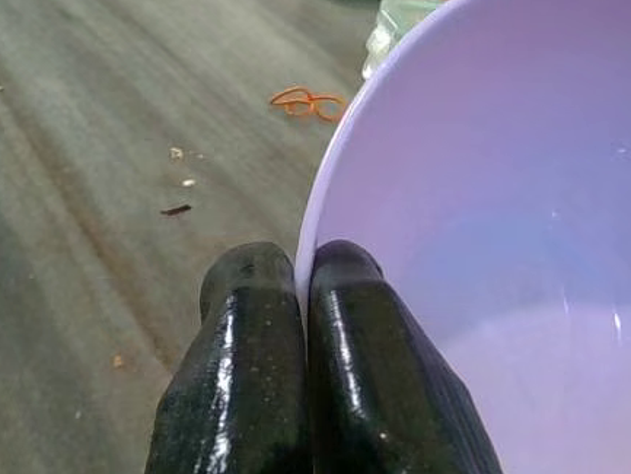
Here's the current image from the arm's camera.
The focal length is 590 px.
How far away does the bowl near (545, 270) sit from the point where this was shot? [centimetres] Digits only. 14.1
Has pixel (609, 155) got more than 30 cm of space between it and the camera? no
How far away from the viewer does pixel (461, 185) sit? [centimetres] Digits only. 12.8
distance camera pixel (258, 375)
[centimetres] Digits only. 6.2
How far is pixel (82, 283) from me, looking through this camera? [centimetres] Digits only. 17.0
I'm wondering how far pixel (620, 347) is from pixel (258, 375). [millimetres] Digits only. 113
